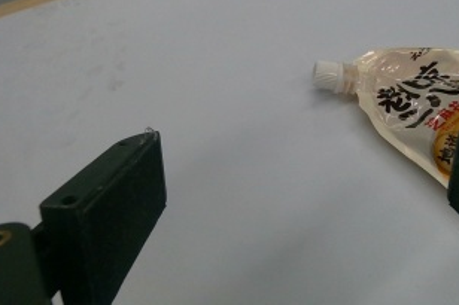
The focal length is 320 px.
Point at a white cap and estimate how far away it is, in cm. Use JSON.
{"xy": [327, 70], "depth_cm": 20.1}
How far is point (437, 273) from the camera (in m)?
0.141
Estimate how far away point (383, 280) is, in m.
0.142
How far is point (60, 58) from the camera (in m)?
0.273
